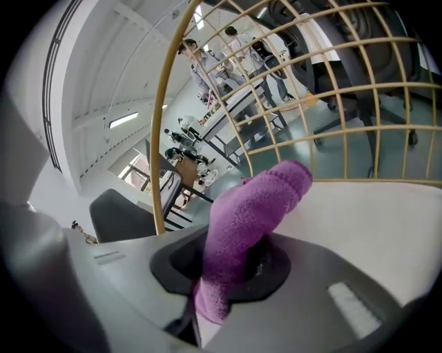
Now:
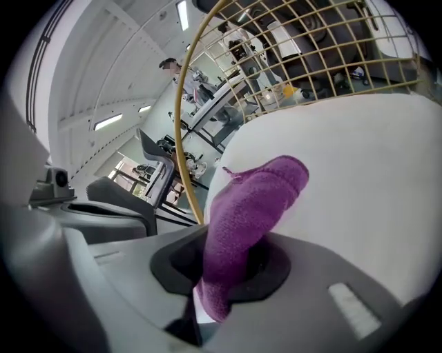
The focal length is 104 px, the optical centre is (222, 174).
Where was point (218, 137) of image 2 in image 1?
[231, 146]
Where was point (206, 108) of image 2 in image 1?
[220, 115]
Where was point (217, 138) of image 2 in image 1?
[229, 147]
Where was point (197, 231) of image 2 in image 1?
on the gripper
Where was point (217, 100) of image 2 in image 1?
[231, 107]
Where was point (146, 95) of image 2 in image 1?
hidden
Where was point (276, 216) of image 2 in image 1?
on the gripper
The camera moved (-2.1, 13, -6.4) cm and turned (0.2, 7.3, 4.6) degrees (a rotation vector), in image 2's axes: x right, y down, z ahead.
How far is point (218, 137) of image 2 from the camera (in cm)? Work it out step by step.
Match in image 1: (231, 146)
Lens distortion: small
Without the rotation = (231, 146) rotated by (-0.2, -7.3, -4.6) degrees = (215, 146)
Disparity in y = 146 - 137 = 9 px, too small to triangulate
Estimated depth ≈ 117.2 cm
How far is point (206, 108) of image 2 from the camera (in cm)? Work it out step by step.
Match in image 1: (220, 115)
Lens distortion: too large to triangulate
Estimated depth ≈ 82.9 cm
